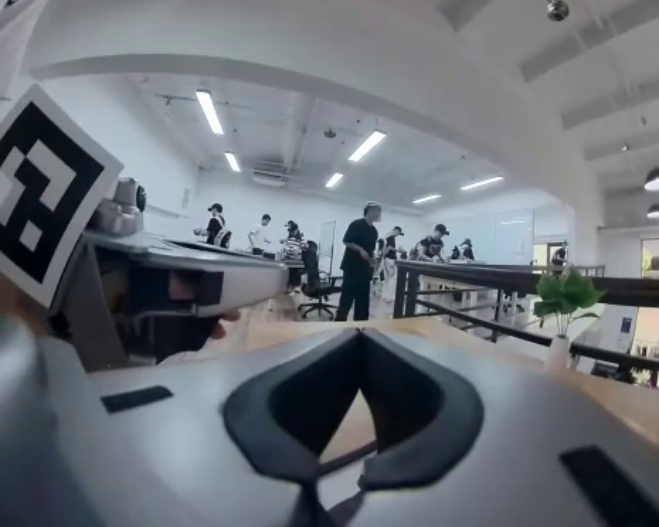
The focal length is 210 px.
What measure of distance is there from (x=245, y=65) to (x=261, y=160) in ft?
15.42

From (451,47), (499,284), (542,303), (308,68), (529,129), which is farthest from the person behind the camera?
(529,129)

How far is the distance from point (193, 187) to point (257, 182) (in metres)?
1.65

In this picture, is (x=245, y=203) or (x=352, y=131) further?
(x=245, y=203)

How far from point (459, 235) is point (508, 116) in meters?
3.57

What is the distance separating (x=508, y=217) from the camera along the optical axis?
3.79m

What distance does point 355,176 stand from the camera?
5136mm

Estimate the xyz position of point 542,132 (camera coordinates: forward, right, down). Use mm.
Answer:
(1764, 2998, -1763)

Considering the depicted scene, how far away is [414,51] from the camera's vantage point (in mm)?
1198

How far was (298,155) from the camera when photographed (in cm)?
487.6

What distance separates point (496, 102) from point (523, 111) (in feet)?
2.33

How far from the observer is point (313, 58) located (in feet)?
3.44

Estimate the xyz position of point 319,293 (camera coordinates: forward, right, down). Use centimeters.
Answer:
(307.8, -14.3, 43.4)

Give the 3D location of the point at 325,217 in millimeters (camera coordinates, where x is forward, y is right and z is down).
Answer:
(5694, -128, -1239)

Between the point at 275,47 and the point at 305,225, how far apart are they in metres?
4.60

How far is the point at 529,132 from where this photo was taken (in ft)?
5.51

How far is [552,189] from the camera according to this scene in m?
1.96

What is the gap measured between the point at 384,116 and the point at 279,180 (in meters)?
4.38

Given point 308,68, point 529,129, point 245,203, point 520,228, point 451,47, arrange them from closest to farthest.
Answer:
point 308,68, point 451,47, point 529,129, point 520,228, point 245,203

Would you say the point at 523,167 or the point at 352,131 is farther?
the point at 352,131

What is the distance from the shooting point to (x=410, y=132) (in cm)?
329.5

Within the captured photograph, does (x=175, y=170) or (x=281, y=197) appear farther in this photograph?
(x=281, y=197)

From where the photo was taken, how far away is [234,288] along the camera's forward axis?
0.398 ft
